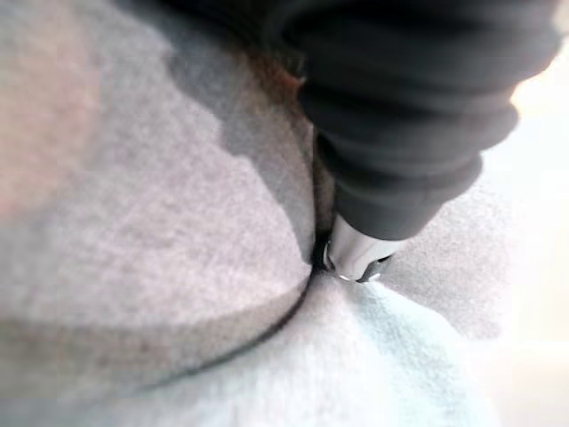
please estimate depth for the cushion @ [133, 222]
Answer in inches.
Maybe 2.4 in.
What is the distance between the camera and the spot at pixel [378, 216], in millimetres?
Approximately 75 mm.
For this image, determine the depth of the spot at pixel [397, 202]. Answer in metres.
Roughly 0.072 m.
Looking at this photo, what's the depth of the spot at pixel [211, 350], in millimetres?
64 mm or so.
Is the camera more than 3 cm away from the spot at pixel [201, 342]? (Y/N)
Y.
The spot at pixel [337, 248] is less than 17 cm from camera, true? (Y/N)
Y.
